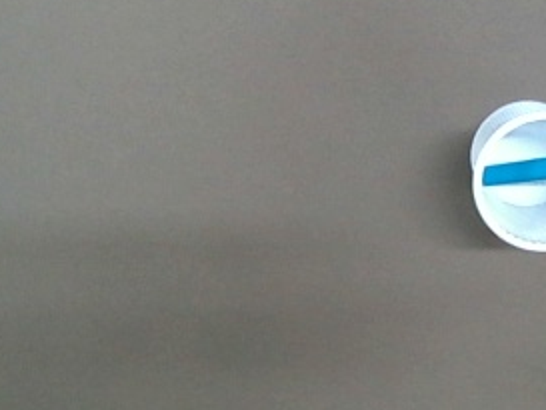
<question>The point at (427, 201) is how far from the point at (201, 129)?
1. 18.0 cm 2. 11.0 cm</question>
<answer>1</answer>
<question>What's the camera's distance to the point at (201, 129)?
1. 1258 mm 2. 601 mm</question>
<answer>2</answer>
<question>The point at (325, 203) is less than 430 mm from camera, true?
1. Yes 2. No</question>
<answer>2</answer>
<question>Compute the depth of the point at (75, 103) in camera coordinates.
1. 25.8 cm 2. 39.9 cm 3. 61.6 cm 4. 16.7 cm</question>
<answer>3</answer>
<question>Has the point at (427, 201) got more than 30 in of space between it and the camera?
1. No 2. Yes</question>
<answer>1</answer>
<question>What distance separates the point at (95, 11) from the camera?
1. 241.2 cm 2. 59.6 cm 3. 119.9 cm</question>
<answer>2</answer>
